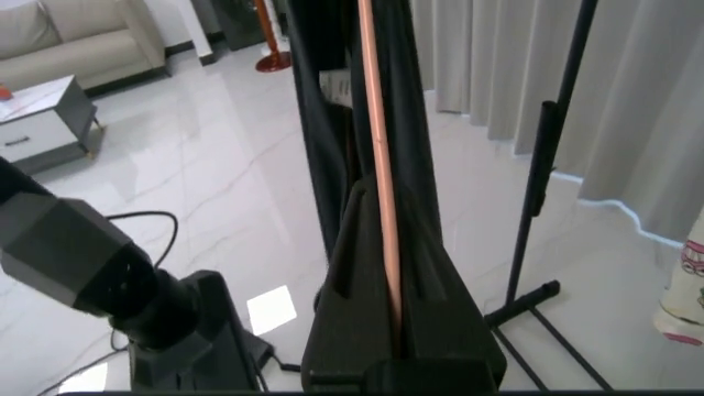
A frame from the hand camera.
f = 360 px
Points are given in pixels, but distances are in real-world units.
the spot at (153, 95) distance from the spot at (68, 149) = 0.9 m.
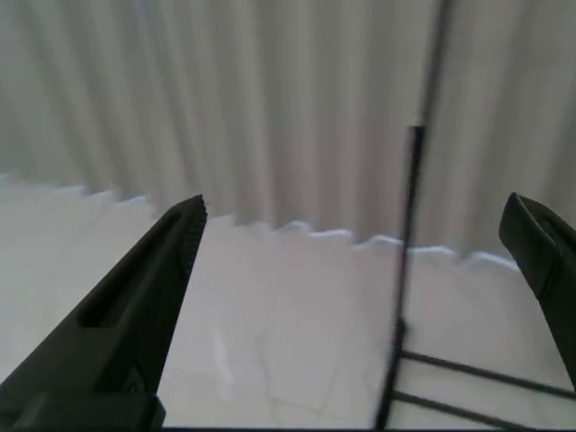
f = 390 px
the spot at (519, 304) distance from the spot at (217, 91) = 1.3 m.
